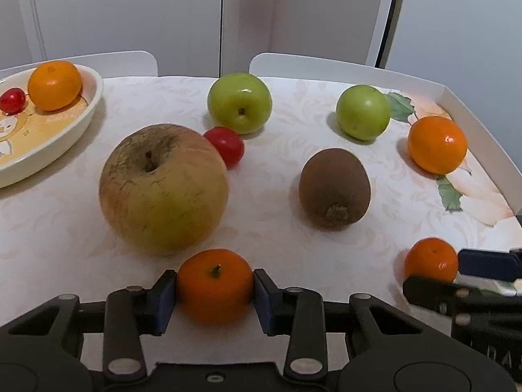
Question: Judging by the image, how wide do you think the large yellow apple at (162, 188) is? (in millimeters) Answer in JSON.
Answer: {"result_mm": 70}

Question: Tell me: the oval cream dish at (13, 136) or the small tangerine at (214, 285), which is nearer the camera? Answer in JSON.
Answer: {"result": "small tangerine"}

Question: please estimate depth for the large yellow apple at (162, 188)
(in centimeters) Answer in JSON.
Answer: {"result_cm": 14.1}

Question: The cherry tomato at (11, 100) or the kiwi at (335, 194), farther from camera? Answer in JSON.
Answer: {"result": "cherry tomato"}

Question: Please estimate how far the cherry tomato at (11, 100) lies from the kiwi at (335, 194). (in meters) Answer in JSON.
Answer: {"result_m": 0.326}

